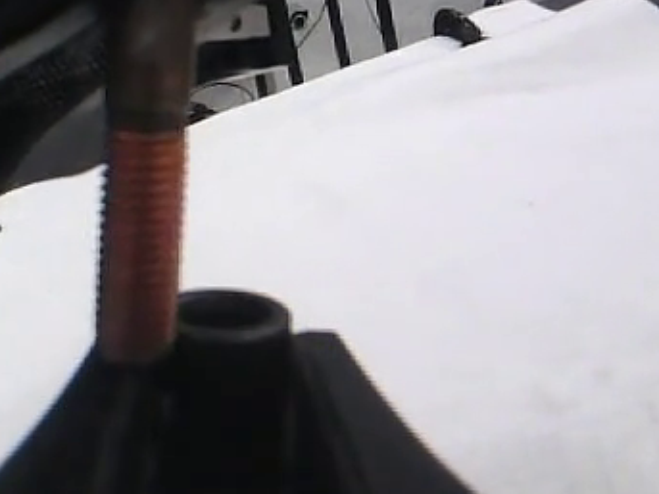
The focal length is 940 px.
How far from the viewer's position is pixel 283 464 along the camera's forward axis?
11.1 cm

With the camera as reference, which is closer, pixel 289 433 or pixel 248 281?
pixel 289 433

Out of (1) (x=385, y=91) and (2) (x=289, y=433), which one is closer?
(2) (x=289, y=433)

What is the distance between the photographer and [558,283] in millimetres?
459

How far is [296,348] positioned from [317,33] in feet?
9.464

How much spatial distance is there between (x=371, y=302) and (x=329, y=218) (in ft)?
0.303

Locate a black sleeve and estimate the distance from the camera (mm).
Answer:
(218,441), 107 mm

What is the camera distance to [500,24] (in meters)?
0.763

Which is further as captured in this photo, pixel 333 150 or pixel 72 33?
pixel 333 150

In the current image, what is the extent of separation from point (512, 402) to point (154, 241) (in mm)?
317

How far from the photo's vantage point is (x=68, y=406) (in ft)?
0.306

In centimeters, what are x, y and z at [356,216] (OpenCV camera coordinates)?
(1.5, -1.8, 54.7)

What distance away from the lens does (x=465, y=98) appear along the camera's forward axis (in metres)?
0.660

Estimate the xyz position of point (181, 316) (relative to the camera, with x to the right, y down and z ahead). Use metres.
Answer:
(-0.017, 0.008, 0.109)

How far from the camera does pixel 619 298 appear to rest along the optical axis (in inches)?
17.39

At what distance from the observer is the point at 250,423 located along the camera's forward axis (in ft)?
0.352

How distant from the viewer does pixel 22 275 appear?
0.559m

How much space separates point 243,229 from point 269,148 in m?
0.111
